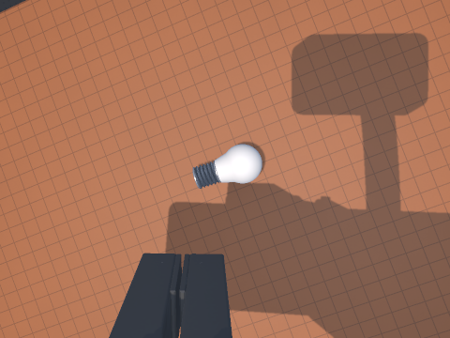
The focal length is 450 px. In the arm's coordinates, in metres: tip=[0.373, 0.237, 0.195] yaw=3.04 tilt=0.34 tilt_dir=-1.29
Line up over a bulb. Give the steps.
Bulb: pixel (230, 167)
Spot straight below the gripper: (224, 228)
Error right in the image ≈ 0.005 m
Error up in the image ≈ 0.033 m
Image right, in the arm's axes = (cos(yaw), sin(yaw)) = (cos(3.04), sin(3.04)) = (-0.995, 0.101)
Image up, in the arm's axes = (-sin(yaw), cos(yaw)) = (-0.101, -0.995)
Move = error right * image right + error up * image up = 0.005 * (-0.995, 0.101) + 0.033 * (-0.101, -0.995) = (-0.008, -0.032) m
Target = tip + move = (0.373, 0.237) + (-0.008, -0.032) = (0.365, 0.205) m
Distance to move = sqrt((-0.008)^2 + (-0.032)^2) = 0.033 m
Lined up before moving (within 0.02 m)? 0.033 >= 0.02, so no
